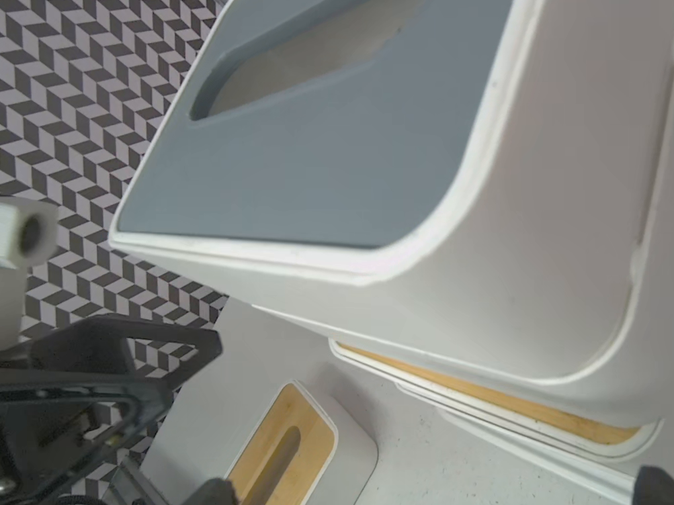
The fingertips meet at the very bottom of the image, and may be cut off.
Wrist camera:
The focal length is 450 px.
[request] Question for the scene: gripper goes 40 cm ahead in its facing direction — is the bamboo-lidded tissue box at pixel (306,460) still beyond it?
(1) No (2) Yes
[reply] 1
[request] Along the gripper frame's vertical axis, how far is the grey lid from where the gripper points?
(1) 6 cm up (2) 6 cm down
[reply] 1
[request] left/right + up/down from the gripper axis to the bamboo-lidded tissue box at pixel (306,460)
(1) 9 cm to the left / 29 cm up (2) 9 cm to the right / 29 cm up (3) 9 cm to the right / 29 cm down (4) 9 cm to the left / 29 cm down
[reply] 4
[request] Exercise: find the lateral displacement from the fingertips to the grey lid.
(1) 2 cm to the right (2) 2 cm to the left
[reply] 2
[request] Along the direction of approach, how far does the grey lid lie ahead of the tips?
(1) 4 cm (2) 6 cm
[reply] 1
